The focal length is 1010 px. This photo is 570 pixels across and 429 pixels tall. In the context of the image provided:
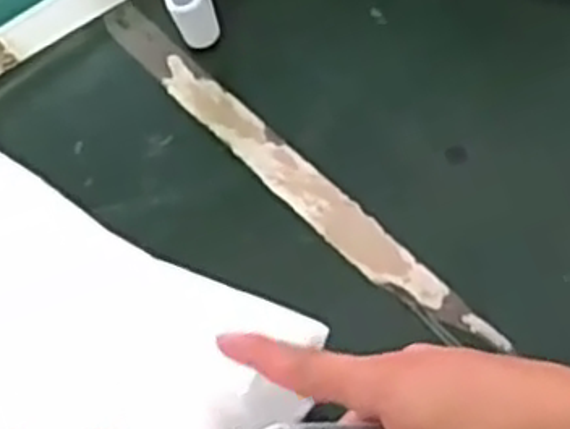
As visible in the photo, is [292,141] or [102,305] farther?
[292,141]

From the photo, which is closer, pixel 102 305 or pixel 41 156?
pixel 102 305

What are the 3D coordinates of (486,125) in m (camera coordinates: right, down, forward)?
(0.123, -0.054, 0.603)

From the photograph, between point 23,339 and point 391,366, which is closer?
point 391,366

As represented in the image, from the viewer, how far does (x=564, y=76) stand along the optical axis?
2.026ft

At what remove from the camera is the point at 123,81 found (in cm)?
62.8

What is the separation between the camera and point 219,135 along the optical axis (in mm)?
607

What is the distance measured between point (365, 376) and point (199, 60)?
0.29 meters

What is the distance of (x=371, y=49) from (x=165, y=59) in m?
0.13

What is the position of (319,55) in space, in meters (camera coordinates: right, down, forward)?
(0.022, -0.101, 0.634)

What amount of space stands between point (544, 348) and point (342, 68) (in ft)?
0.71

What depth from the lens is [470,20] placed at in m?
0.64

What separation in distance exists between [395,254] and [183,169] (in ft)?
0.45

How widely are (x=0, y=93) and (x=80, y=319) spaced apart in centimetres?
18.1

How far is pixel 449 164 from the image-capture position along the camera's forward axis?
0.59m

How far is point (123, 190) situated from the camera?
591 mm

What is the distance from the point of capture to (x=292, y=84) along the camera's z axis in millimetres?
622

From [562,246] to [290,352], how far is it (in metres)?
0.21

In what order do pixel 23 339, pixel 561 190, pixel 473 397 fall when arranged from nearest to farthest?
pixel 473 397, pixel 23 339, pixel 561 190

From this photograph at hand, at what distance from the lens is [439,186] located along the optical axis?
1.914 ft

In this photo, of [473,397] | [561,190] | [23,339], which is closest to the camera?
[473,397]

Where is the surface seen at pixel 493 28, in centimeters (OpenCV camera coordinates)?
(13.5, -12.1, 63.7)

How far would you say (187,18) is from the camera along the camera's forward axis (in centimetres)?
62.9
